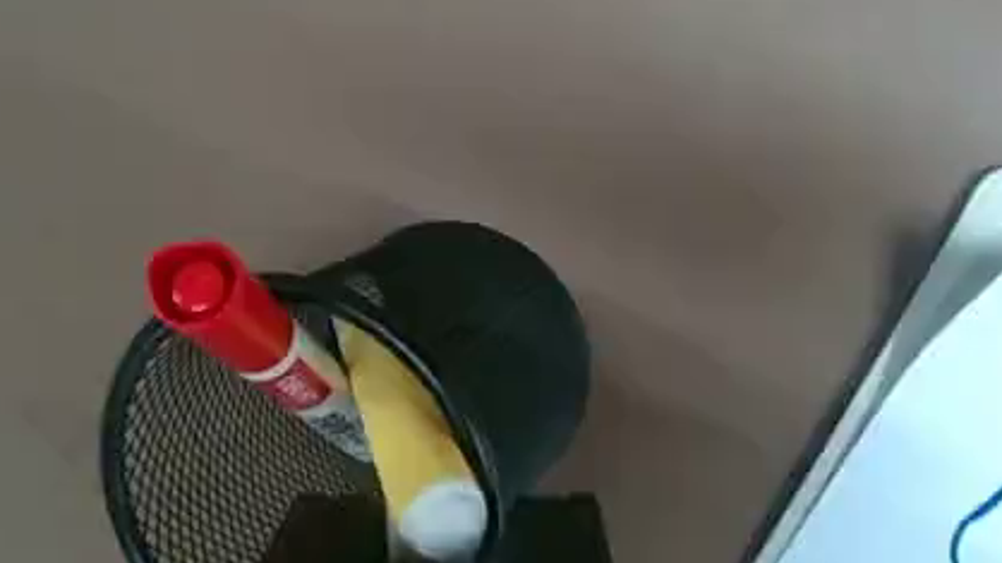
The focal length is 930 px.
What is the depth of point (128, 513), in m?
0.199
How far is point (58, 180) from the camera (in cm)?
30.8
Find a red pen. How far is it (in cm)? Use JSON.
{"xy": [202, 288], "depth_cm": 14.7}
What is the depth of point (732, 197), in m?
0.243
